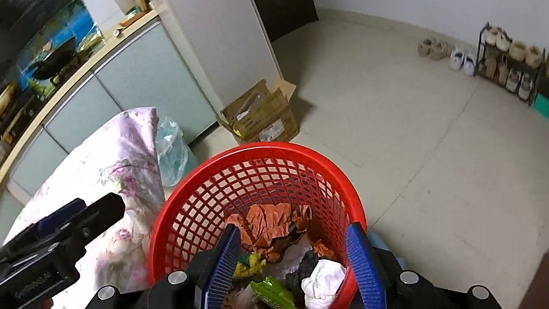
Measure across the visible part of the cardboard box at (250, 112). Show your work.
Actual size ≈ 30.7 cm
Opposite edges: (221, 115), (290, 108)
Apparent size = √((290 − 221)² + (115 − 108)²) = 69 px
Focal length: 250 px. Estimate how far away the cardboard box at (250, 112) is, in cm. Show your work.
Depth = focal length × actual size ÷ apparent size = 250 × 30.7 ÷ 69 = 111.2 cm
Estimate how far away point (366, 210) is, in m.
0.886
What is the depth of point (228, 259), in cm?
9.8
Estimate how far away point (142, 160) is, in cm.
35.2
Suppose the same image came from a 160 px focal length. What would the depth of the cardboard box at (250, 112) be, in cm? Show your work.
Depth = focal length × actual size ÷ apparent size = 160 × 30.7 ÷ 69 = 71.2 cm
